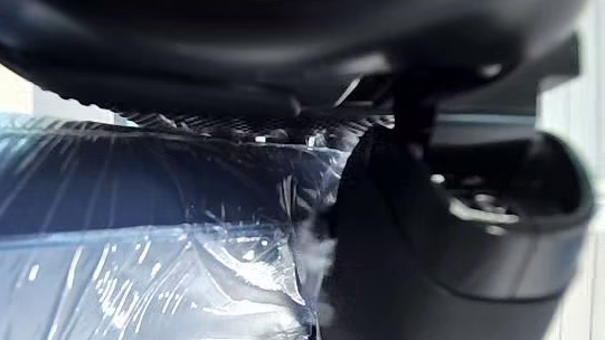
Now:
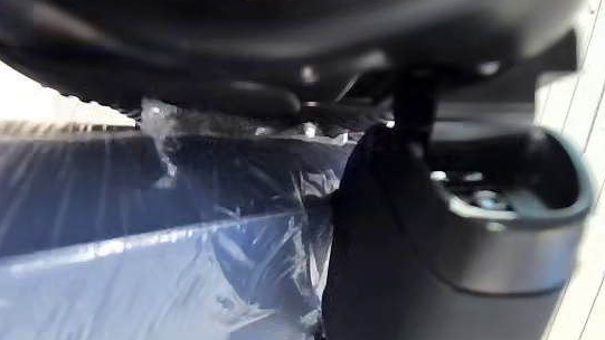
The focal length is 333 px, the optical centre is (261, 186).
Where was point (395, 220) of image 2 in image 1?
on the gripper
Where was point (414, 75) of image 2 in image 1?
on the gripper
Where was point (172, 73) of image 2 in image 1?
on the gripper
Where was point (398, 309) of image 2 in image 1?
on the gripper
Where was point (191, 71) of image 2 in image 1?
on the gripper
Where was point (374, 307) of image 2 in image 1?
on the gripper
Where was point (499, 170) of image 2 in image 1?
on the gripper
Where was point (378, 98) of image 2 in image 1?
on the gripper
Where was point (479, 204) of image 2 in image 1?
on the gripper
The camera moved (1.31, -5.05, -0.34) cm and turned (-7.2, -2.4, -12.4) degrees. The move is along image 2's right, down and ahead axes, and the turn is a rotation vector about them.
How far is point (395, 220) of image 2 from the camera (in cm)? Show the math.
Match in image 1: it moves with the camera, so can't triangulate
Depth ≈ 5.3 cm
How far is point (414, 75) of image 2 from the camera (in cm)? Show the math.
Match in image 1: it moves with the camera, so can't triangulate
Depth ≈ 5.3 cm
